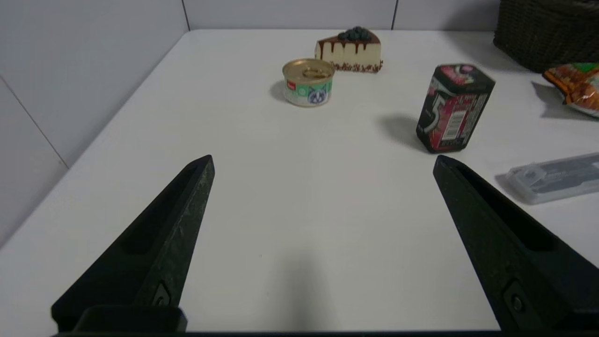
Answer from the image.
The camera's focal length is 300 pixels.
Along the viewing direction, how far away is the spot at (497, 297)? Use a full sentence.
The camera depth at the spot at (497, 297) is 8.3 cm.
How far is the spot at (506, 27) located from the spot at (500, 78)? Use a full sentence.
The Euclidean distance from the spot at (506, 27) to the spot at (500, 78) measures 12.1 cm.
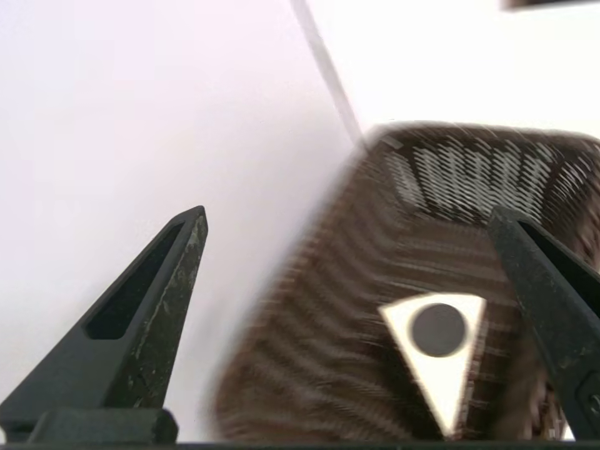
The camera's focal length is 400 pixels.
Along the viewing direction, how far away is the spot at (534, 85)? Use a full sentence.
The camera depth at the spot at (534, 85) is 44.5 cm.
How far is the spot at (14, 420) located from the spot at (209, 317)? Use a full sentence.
The Euclidean distance from the spot at (14, 420) to the spot at (209, 317) measures 33.0 cm.
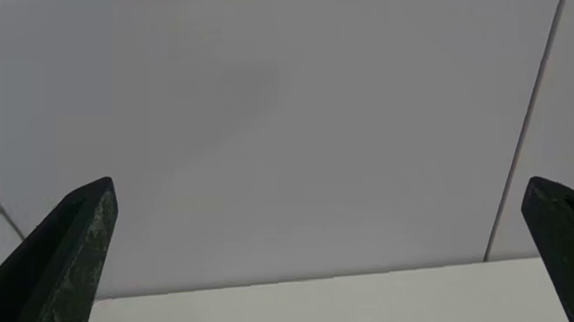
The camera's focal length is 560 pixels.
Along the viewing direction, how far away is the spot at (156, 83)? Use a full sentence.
The camera depth at the spot at (156, 83) is 37.7 cm.
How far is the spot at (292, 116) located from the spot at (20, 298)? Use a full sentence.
The Euclidean distance from the spot at (292, 116) to the spot at (20, 298) measures 32.4 cm.
